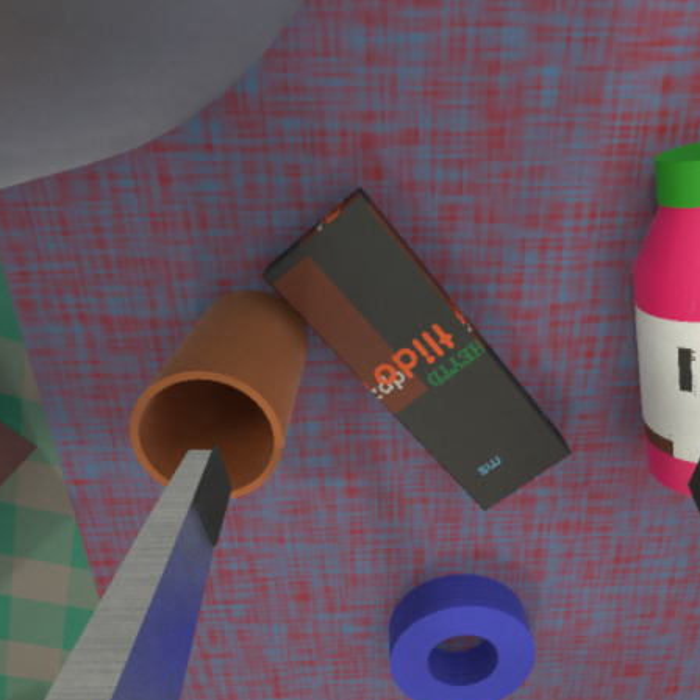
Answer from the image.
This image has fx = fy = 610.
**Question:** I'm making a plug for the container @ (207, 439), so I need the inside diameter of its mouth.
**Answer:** 3.5 centimetres

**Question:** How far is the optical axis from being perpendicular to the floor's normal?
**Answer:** 67 deg

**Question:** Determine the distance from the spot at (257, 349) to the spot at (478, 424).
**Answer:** 8.9 centimetres

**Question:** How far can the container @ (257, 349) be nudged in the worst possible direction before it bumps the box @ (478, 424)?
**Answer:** 0.5 centimetres

